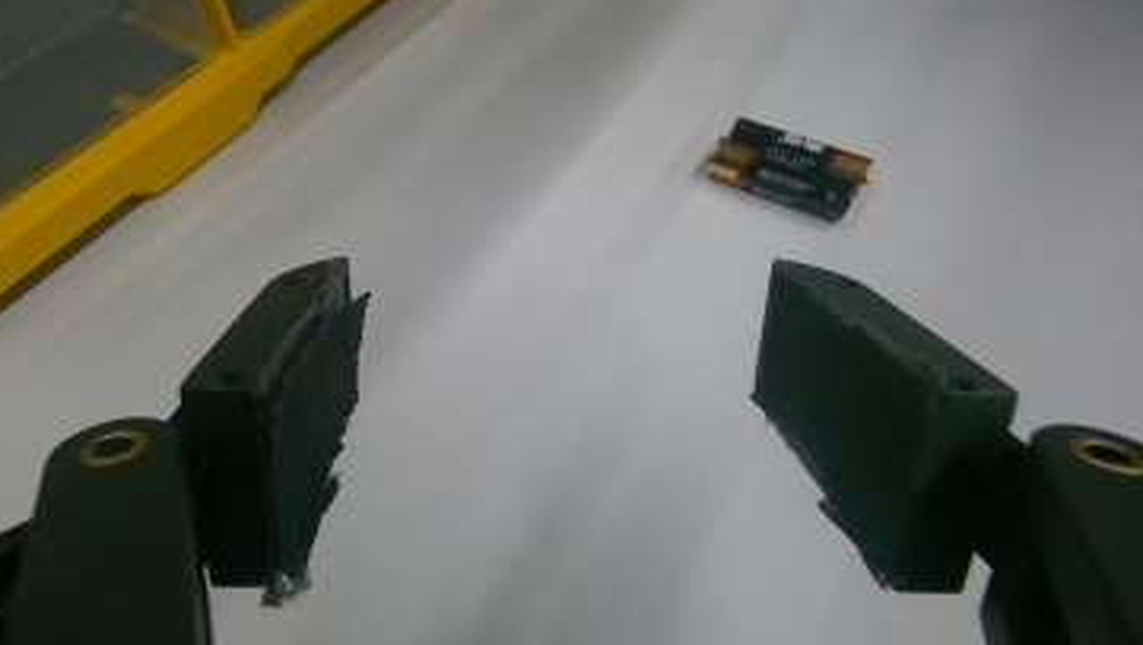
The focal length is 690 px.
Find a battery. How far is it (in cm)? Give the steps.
Location: (773, 160)
Endpoints: (718, 143), (856, 192)
Size in pixels = √((856 − 718)² + (192 − 143)²) = 146 px
Physical size ≈ 4.9 cm
Distance from the camera = focal length × physical size ÷ size in pixels = 690 × 4.9 ÷ 146 = 23.2 cm
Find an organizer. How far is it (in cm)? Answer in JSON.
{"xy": [71, 20], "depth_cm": 21.3}
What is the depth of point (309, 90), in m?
0.298
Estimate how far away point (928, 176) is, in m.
0.257
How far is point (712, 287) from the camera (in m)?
0.228
